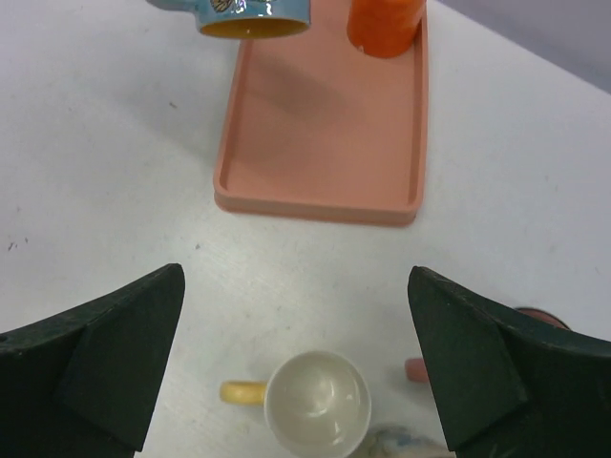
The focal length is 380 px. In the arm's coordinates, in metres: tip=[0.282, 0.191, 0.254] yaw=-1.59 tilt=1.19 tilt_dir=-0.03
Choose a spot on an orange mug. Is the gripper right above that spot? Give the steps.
Orange mug: at (383, 26)
Where the gripper would land: (290, 322)
Offset right in the image ≈ 0.102 m
Offset up in the image ≈ 0.331 m
Image right, in the arm's axes = (cos(yaw), sin(yaw)) = (cos(-1.59), sin(-1.59)) = (-0.019, -1.000)
Image up, in the arm's axes = (-sin(yaw), cos(yaw)) = (1.000, -0.019)
Move = offset right × image right + offset up × image up = 0.102 × (-0.019, -1.000) + 0.331 × (1.000, -0.019) = (0.329, -0.108) m
Goal = tip + move = (0.282, 0.191) + (0.329, -0.108) = (0.611, 0.083) m
Length of the move = √(0.329² + (-0.108)²) = 0.346 m
Lined up (within 0.02 m)? 0.346 ≥ 0.02, so no
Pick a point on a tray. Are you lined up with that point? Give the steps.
Tray: at (323, 142)
Where the gripper would land: (290, 322)
Offset right in the image ≈ 0.034 m
Offset up in the image ≈ 0.205 m
Image right, in the arm's axes = (cos(yaw), sin(yaw)) = (cos(-1.59), sin(-1.59)) = (-0.019, -1.000)
Image up, in the arm's axes = (-sin(yaw), cos(yaw)) = (1.000, -0.019)
Move = offset right × image right + offset up × image up = 0.034 × (-0.019, -1.000) + 0.205 × (1.000, -0.019) = (0.204, -0.038) m
Goal = tip + move = (0.282, 0.191) + (0.204, -0.038) = (0.486, 0.153) m
Length of the move = √(0.204² + (-0.038)²) = 0.208 m
Lined up (within 0.02 m)? 0.208 ≥ 0.02, so no
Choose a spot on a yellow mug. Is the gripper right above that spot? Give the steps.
Yellow mug: at (315, 400)
Where the gripper would land: (290, 322)
Offset right in the image ≈ 0.025 m
Offset up in the image ≈ -0.075 m
Image right, in the arm's axes = (cos(yaw), sin(yaw)) = (cos(-1.59), sin(-1.59)) = (-0.019, -1.000)
Image up, in the arm's axes = (-sin(yaw), cos(yaw)) = (1.000, -0.019)
Move = offset right × image right + offset up × image up = 0.025 × (-0.019, -1.000) + (-0.075) × (1.000, -0.019) = (-0.075, -0.024) m
Goal = tip + move = (0.282, 0.191) + (-0.075, -0.024) = (0.207, 0.167) m
Length of the move = √((-0.075)² + (-0.024)²) = 0.079 m
Lined up (within 0.02 m)? 0.079 ≥ 0.02, so no
